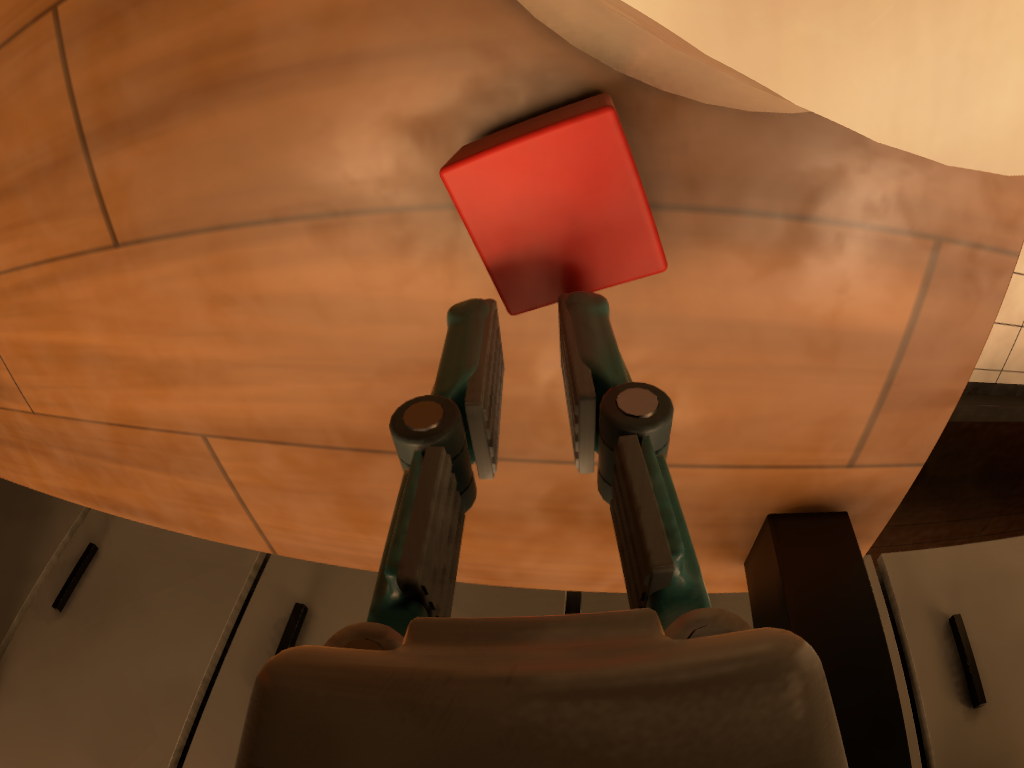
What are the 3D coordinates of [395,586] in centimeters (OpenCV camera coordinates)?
(-1.9, 3.3, 7.8)

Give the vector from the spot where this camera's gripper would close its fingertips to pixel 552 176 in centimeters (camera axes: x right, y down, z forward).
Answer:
(0.6, -4.9, -0.8)

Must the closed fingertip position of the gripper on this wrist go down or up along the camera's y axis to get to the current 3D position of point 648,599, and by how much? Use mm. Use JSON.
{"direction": "down", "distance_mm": 41}

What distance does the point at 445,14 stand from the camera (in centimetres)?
12.8

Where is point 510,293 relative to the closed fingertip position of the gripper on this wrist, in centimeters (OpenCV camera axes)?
(-0.5, -2.1, 1.6)

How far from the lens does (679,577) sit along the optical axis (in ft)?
0.252

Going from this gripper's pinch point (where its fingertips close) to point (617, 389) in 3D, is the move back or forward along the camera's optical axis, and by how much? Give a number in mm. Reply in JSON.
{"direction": "back", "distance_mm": 31}

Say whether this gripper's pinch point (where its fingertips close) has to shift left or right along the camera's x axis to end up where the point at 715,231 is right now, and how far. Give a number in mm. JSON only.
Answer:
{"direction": "right", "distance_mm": 63}

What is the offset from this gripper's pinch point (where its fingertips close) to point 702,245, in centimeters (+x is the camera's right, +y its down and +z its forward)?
(5.9, -4.1, 2.8)

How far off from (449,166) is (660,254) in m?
0.062

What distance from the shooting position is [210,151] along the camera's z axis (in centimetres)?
16.1

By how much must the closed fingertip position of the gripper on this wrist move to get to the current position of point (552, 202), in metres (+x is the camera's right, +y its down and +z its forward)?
(0.006, -0.043, -0.003)

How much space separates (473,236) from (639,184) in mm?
48

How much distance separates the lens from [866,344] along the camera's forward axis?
0.578 feet

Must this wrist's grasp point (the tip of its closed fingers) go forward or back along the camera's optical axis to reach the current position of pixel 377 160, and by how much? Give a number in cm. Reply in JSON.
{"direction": "forward", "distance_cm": 2.4}

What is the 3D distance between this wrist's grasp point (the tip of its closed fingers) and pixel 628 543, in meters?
0.060

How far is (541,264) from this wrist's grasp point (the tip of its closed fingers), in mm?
30

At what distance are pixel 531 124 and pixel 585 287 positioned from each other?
49 millimetres

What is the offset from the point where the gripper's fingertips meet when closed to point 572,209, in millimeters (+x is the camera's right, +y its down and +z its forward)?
(11, -41, -3)

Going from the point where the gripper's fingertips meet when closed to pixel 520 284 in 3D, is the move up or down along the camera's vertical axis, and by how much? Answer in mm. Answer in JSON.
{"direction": "up", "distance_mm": 23}
